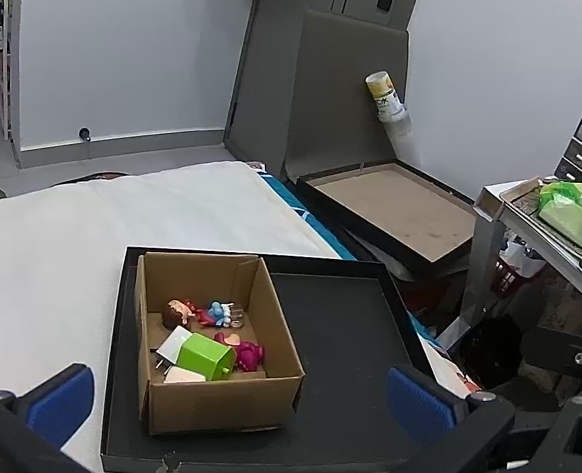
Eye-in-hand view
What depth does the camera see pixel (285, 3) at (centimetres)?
155.8 centimetres
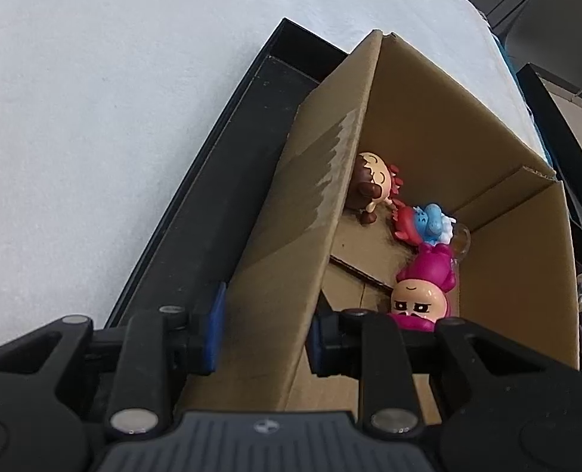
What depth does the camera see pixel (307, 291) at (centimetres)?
11.6 centimetres
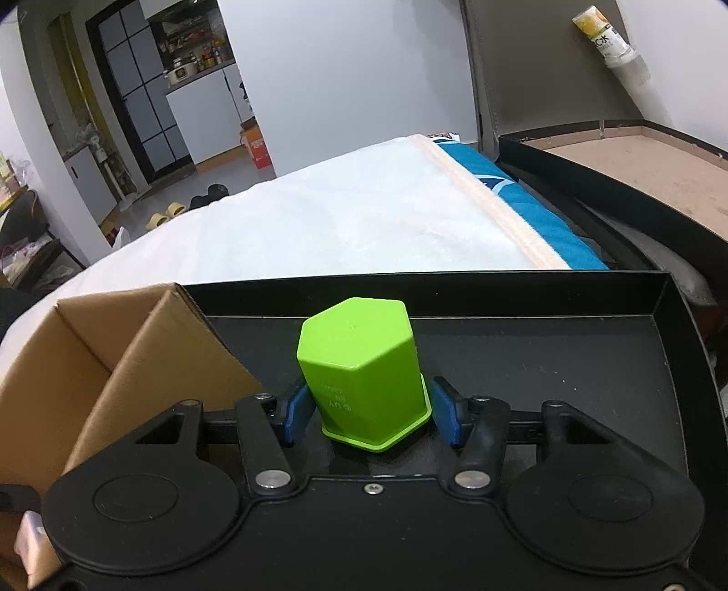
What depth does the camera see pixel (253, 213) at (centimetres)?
38.5 centimetres
